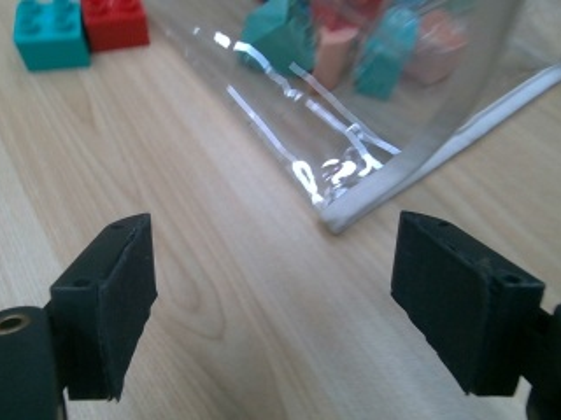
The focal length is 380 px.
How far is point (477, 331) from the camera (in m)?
0.070
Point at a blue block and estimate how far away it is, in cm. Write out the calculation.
Location: (49, 39)
Opposite edges: (13, 37), (82, 31)
Size in pixels = sqrt((82 - 13)^2 + (37 - 31)^2) = 69 px
True size: about 3.3 cm
Distance from the camera = focal length * true size / size in pixels = 380 * 3.3 / 69 = 18.2 cm
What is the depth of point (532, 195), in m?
0.180
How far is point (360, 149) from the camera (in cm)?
18.7
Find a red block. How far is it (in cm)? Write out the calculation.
Location: (116, 27)
Opposite edges: (86, 26), (146, 19)
Size in pixels = sqrt((146 - 86)^2 + (26 - 19)^2) = 60 px
True size: about 3.1 cm
Distance from the camera = focal length * true size / size in pixels = 380 * 3.1 / 60 = 19.6 cm
